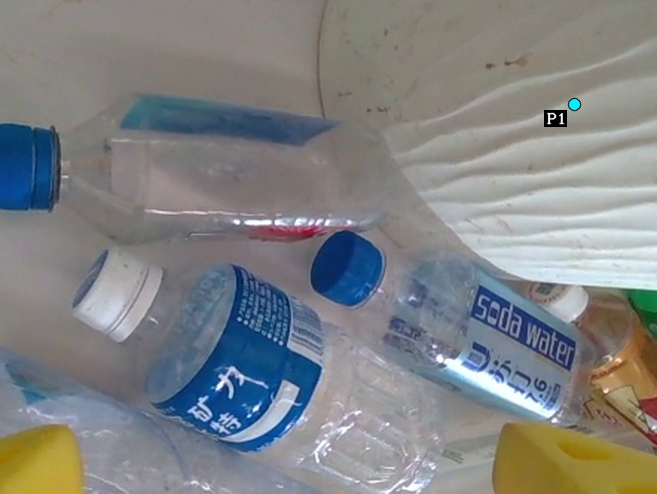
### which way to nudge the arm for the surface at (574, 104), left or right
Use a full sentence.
With the gripper as reference, the surface at (574, 104) sits to the right.

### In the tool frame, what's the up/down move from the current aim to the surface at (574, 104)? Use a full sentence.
Relative to where the jaws point in the wrist view, the surface at (574, 104) is 3.1 cm up.

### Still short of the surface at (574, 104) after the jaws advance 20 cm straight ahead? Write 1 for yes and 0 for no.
0

